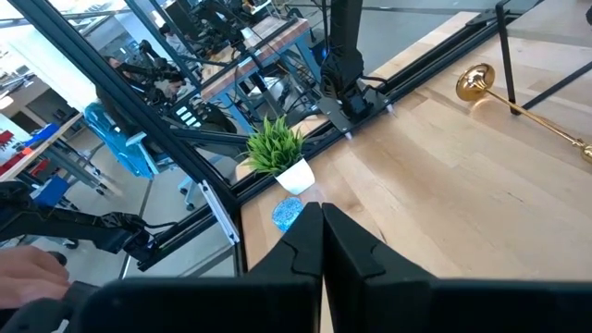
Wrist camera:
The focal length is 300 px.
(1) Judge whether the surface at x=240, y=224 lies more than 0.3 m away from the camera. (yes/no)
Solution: Yes.
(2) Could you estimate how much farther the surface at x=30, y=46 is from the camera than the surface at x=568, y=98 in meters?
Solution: 3.53 m.
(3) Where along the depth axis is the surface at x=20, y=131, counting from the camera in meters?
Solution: 4.30 m.
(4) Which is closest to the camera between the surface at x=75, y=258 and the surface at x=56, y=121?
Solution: The surface at x=75, y=258.
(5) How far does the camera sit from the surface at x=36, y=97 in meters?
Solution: 4.39 m.
